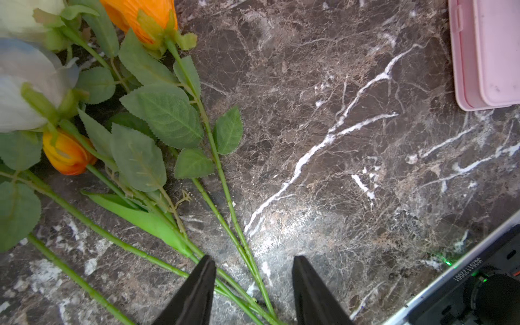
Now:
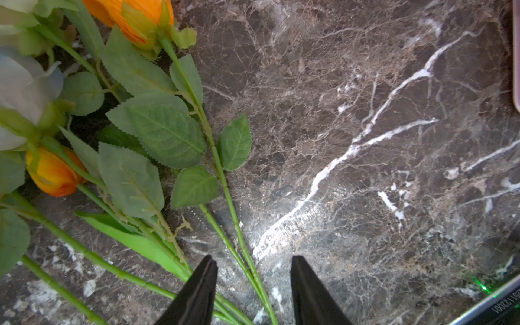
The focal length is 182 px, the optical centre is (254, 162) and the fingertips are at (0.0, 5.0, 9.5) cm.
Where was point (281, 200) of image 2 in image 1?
[269, 182]
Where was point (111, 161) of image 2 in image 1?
[121, 140]
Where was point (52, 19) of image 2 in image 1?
[73, 22]
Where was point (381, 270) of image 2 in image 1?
[357, 245]
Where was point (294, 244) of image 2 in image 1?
[281, 221]
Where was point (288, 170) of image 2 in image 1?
[275, 156]
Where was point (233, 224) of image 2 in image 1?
[227, 203]
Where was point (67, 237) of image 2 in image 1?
[77, 212]
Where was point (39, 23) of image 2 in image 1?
[65, 24]
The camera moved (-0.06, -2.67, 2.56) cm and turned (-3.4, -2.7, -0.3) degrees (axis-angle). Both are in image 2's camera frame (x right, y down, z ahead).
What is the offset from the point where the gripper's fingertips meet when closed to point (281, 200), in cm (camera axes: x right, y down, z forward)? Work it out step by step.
Same point in image 1: (269, 182)
Lens distortion: small
With the camera's turn undone = (269, 182) rotated by (3.4, 2.7, 0.3) degrees = (278, 171)
Parallax in y = 171 - 200 = -29 px
Pixels from centre = 171 - 162 = 9 px
Depth = (focal length * move down - pixels from centre * move ahead) / parallax = (182 * (-2.67) - 9 * 2.56) / (-29) = (-485.94 - 23.04) / (-29) = -508.98 / (-29) = 17.6 cm
Right of the camera: about 2.7 cm
Down from the camera: about 3.5 cm
From the fingertips = (right, down, depth) - fingertips = (2.7, 3.5, 17.6) - (0.0, 5.0, 9.5) = (2.7, -1.5, 8.1) cm
Would closing now pinch that exact spot? no
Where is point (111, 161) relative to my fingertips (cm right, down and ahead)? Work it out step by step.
Same point in image 1: (121, 140)
Lens distortion: small
With the camera's turn undone = (121, 140) rotated by (3.4, 2.7, 0.3) degrees = (133, 129)
Parallax in y = 129 - 161 = -32 px
Pixels from centre = 129 - 162 = -33 px
Depth = (focal length * move down - pixels from centre * move ahead) / parallax = (182 * (-2.67) - (-33) * 2.56) / (-32) = (-485.94 - (-84.48)) / (-32) = -401.46 / (-32) = 12.5 cm
Right of the camera = (x - centre x) * depth / focal length = (111 - 254) * 12.5 / 182 = -9.8 cm
Down from the camera = (y - centre y) * depth / focal length = (161 - 162) * 12.5 / 182 = -0.1 cm
From the fingertips = (right, down, depth) - fingertips = (-9.8, -0.1, 12.5) - (0.0, 5.0, 9.5) = (-9.8, -5.1, 3.0) cm
Would closing now pinch that exact spot? no
